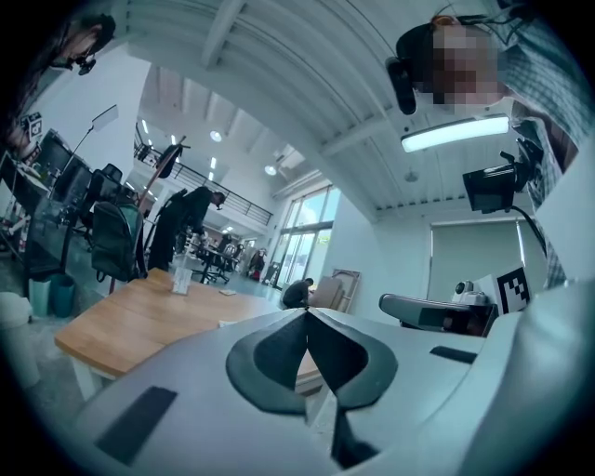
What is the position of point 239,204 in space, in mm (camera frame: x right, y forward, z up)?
(-2693, 5567, 1459)

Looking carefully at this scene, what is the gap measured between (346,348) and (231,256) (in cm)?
226.2

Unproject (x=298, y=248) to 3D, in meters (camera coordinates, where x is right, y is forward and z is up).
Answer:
(-0.158, 5.069, -0.367)

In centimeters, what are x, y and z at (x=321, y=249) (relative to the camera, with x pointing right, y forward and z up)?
(54.5, 425.8, -33.7)

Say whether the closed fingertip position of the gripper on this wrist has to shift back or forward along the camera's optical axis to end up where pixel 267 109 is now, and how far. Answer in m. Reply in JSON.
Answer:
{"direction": "forward", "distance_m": 1.222}

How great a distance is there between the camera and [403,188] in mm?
2127

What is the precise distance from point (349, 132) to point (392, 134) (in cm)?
55.5

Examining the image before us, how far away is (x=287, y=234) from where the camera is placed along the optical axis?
226.87 inches

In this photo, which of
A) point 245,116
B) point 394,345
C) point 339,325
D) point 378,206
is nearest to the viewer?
point 394,345

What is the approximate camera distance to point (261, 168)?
18.903 feet

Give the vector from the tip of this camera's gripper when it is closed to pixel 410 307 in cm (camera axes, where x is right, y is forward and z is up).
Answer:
(10.8, 1.3, -2.1)

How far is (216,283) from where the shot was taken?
2.82 m

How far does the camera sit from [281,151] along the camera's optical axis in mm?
4761

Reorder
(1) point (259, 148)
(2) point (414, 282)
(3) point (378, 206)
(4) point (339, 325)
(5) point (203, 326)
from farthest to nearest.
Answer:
(1) point (259, 148) > (3) point (378, 206) > (2) point (414, 282) > (5) point (203, 326) > (4) point (339, 325)

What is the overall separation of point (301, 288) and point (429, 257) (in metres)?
2.39

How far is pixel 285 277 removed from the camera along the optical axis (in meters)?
4.93

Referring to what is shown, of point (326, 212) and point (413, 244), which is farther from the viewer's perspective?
point (326, 212)

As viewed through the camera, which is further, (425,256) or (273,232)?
(273,232)

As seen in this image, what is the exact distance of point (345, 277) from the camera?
9.831 ft

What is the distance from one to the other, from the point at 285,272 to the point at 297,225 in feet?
6.25

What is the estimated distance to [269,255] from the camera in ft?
18.50

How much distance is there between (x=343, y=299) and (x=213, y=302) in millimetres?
2563

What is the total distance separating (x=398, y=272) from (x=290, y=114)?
304.8 centimetres

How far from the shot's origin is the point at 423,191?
1.97 metres

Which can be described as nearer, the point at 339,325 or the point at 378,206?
the point at 339,325

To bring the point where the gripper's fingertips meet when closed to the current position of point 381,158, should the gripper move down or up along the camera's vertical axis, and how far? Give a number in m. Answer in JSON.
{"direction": "up", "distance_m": 1.191}

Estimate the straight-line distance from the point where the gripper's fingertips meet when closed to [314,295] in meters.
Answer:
3.41
